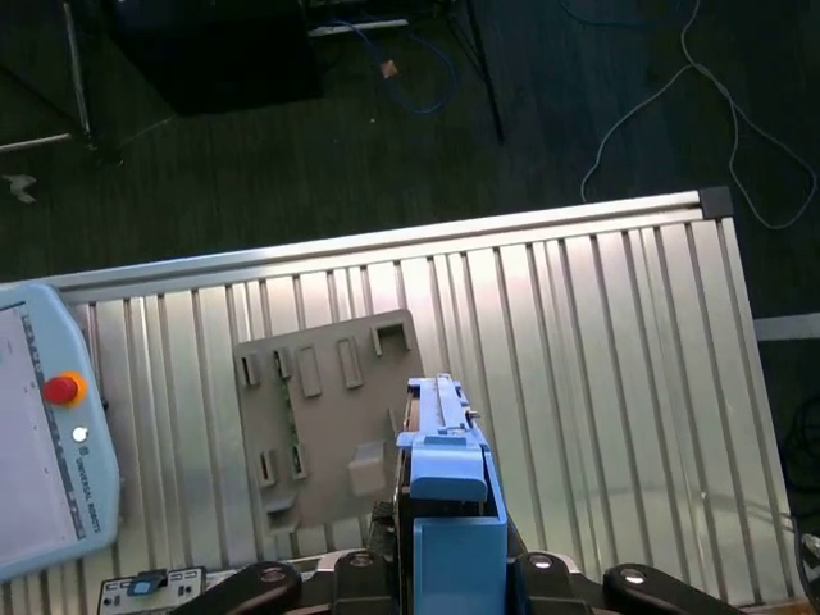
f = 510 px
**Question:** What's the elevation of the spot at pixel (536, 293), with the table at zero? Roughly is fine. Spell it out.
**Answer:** Zero inches

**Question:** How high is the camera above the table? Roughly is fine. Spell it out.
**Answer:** Twenty-three inches

